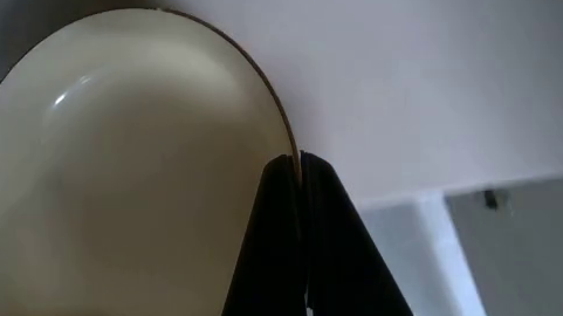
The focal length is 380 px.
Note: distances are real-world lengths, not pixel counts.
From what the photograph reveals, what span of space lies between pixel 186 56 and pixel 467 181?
158 millimetres

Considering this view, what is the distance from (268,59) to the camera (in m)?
0.212

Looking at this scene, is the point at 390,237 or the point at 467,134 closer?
the point at 467,134

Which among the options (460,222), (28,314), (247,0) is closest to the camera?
(28,314)

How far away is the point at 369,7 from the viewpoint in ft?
0.684

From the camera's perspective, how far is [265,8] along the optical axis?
0.210 m

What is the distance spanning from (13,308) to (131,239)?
56mm

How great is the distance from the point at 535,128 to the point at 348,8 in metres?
0.118

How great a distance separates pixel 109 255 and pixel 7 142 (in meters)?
0.069

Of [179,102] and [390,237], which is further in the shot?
[390,237]

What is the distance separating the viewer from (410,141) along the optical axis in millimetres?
210

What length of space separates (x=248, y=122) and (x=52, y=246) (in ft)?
0.355

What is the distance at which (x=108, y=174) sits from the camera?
0.570 feet

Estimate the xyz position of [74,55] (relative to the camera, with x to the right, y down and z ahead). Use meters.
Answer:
(-0.091, -0.045, 0.166)

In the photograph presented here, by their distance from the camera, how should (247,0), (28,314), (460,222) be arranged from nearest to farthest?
(28,314) → (247,0) → (460,222)

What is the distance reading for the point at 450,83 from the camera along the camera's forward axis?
0.208 meters

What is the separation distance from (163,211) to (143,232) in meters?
0.014

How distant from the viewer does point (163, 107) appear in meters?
0.170

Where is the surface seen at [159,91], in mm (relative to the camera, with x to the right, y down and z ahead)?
(-54, -29, 170)

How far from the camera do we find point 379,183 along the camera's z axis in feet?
0.693

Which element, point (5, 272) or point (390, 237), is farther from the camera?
point (390, 237)

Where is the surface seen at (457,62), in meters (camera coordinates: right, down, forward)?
(0.093, -0.051, 0.207)

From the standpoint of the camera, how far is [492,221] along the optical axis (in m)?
0.390
